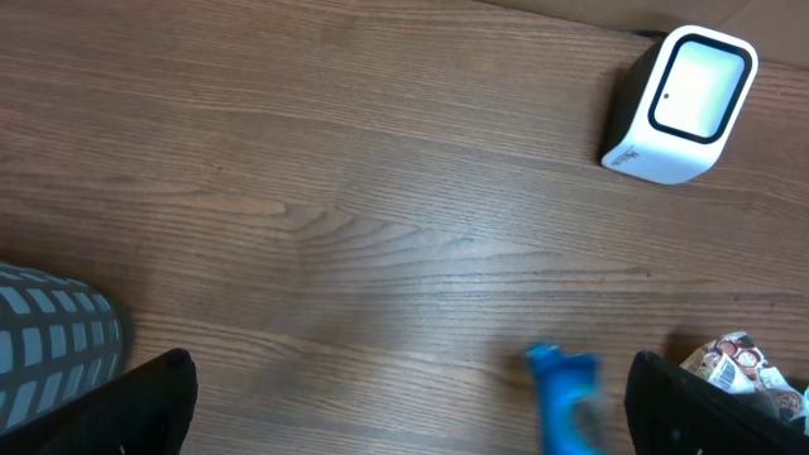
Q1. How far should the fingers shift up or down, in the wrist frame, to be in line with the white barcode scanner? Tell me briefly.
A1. Just 32mm up.

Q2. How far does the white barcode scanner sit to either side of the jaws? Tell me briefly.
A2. 251mm right.

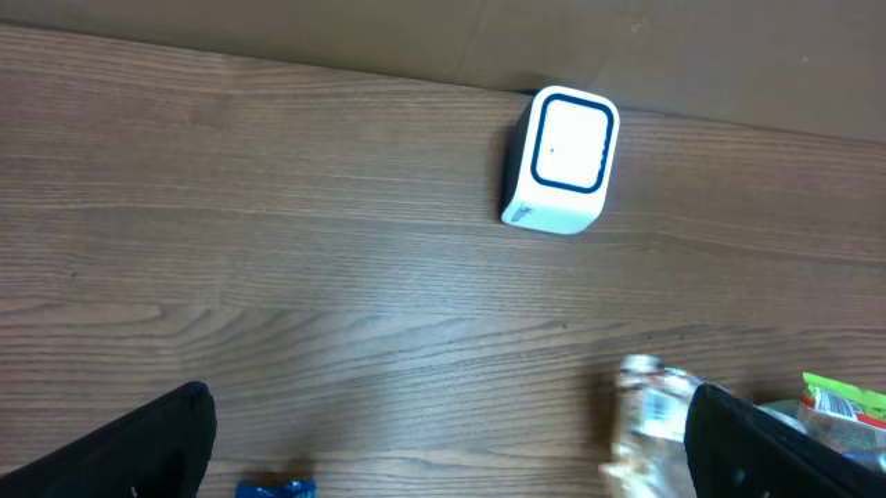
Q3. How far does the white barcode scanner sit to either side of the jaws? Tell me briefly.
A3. 108mm right.

